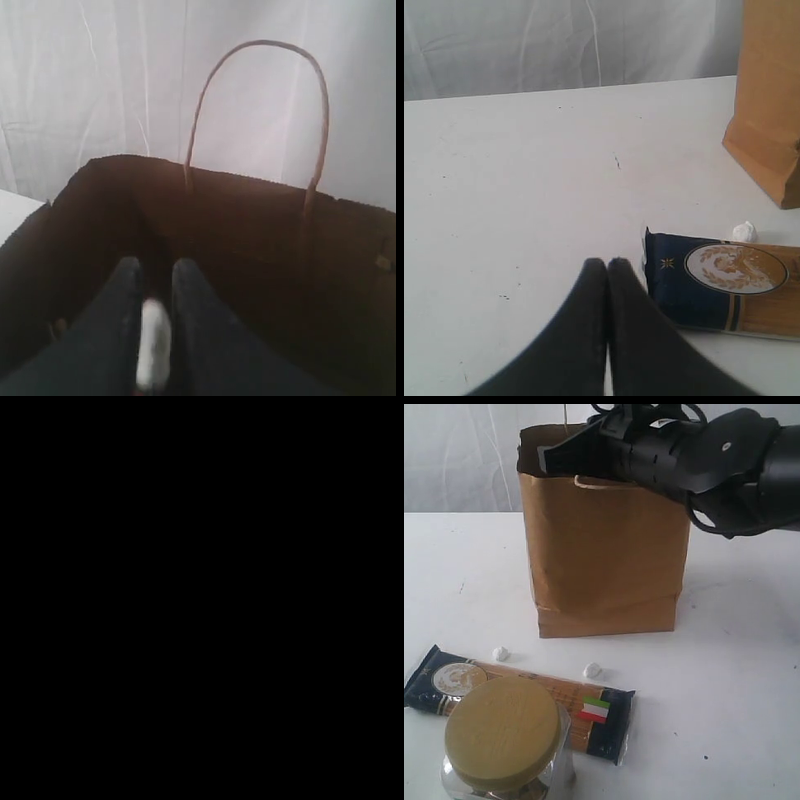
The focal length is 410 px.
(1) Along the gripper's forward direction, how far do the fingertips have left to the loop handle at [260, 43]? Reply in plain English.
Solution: In the pointing direction, the distance still to close between the jaws and the loop handle at [260, 43] is 42.4 cm.
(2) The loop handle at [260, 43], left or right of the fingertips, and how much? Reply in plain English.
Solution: The TCP must translate sideways to align with the loop handle at [260, 43], by 13.3 cm to the right.
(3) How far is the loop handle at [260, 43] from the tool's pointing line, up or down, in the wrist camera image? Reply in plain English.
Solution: From the hand camera's perspective, the loop handle at [260, 43] is offset from the gripper centerline by 5.5 cm up.
